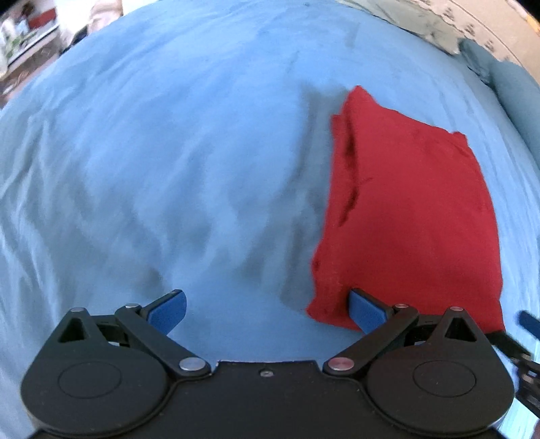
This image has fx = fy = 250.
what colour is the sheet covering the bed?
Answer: light blue
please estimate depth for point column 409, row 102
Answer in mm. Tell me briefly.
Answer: Close to 314 millimetres.
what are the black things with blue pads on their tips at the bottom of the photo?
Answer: gripper fingers
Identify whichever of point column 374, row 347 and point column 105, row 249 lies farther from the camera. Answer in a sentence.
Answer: I'd go with point column 105, row 249.
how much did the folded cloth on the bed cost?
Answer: i can't tell the price of the cloth from a photo.
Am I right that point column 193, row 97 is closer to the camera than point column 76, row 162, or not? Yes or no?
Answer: no
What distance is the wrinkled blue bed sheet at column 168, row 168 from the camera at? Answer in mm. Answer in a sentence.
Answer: Its depth is about 184 millimetres.
